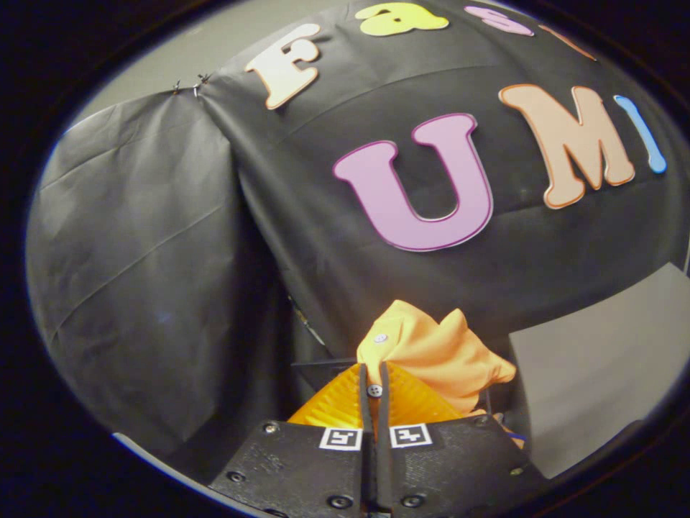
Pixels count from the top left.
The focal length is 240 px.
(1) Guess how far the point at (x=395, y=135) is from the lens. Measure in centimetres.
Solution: 39.7 centimetres
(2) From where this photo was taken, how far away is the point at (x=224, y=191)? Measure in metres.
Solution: 0.450 metres
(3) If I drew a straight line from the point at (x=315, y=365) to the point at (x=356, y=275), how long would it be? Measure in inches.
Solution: 9.5 inches
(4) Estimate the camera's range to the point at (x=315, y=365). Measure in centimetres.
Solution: 38.6 centimetres
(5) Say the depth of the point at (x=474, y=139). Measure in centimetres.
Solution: 34.5 centimetres
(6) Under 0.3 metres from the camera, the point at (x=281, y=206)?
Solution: No
